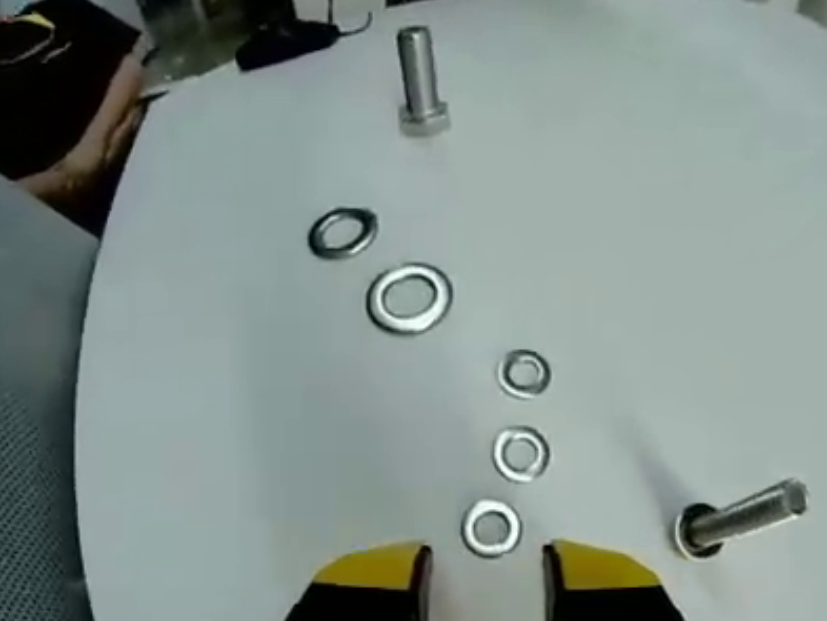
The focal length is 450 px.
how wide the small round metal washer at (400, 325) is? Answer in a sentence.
The true width of the small round metal washer at (400, 325) is 35 millimeters.

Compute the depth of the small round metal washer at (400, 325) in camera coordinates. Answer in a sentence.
The z-distance from the camera to the small round metal washer at (400, 325) is 180 millimeters.

